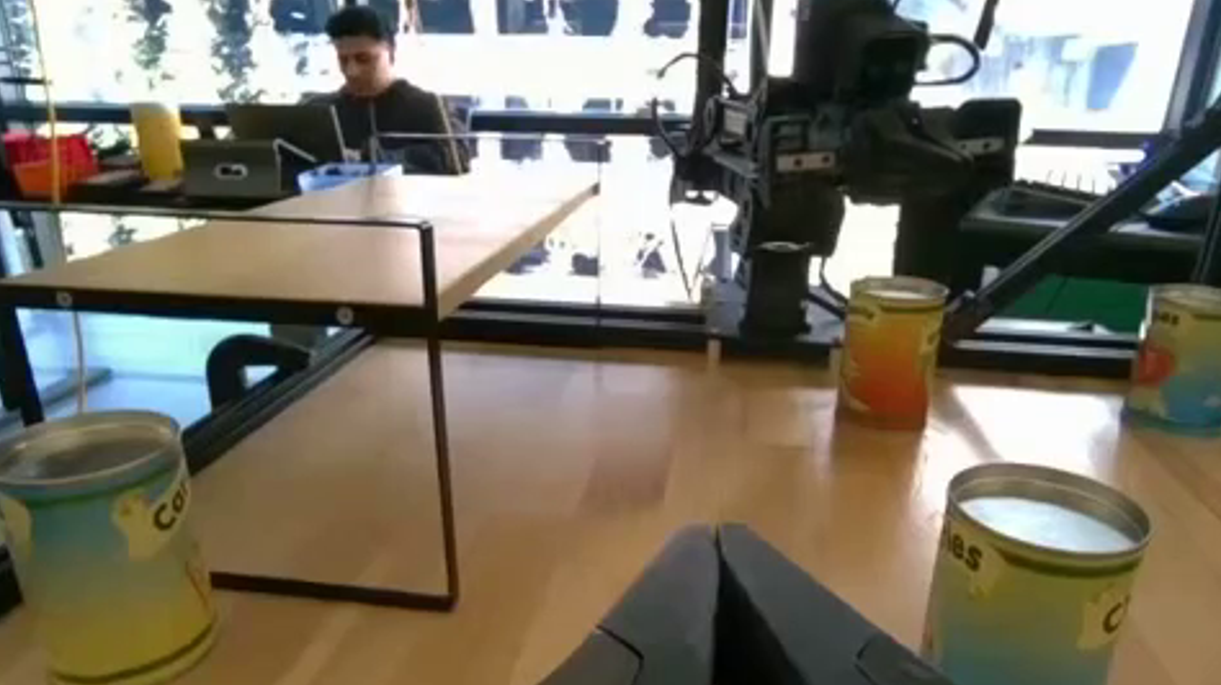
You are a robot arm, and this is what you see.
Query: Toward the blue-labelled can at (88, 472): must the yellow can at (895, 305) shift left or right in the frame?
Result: left
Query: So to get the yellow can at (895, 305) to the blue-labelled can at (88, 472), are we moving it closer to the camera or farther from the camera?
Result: closer
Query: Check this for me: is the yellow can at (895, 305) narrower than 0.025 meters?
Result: Nope.
